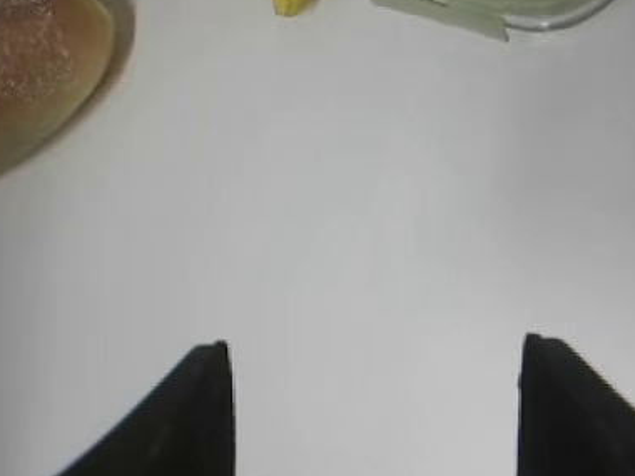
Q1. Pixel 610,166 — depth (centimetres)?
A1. 27.0 centimetres

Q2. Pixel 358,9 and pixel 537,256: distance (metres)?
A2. 0.114 metres

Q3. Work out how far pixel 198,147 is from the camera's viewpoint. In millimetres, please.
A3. 330 millimetres

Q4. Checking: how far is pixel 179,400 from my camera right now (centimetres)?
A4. 10.0 centimetres

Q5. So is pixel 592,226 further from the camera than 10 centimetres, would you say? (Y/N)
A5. Y

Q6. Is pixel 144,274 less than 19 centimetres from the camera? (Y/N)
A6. N

